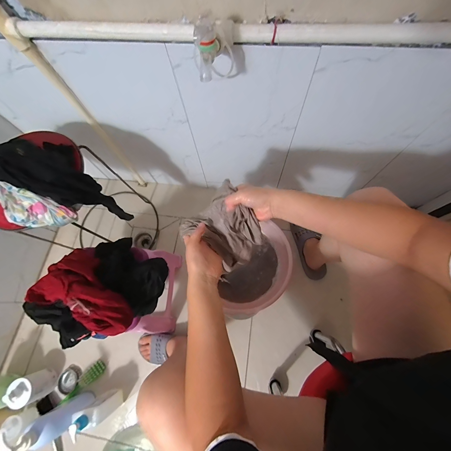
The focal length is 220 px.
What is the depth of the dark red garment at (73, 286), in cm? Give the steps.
Opposite edges: (65, 255), (115, 336)
True size ~ 20.3 cm
Size in pixels = sqrt((115 - 65)**2 + (336 - 255)**2) = 95 px
Depth = focal length * true size / size in pixels = 220 * 20.3 / 95 = 47.0 cm
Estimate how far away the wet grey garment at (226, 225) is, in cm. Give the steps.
Opposite edges: (202, 211), (250, 259)
True size ~ 14.7 cm
Size in pixels = sqrt((250 - 202)**2 + (259 - 211)**2) = 68 px
Depth = focal length * true size / size in pixels = 220 * 14.7 / 68 = 47.6 cm
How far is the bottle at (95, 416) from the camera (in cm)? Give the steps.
Opposite edges: (68, 434), (122, 391)
True size ~ 21.4 cm
Size in pixels = sqrt((122 - 68)**2 + (434 - 391)**2) = 69 px
Depth = focal length * true size / size in pixels = 220 * 21.4 / 69 = 68.2 cm
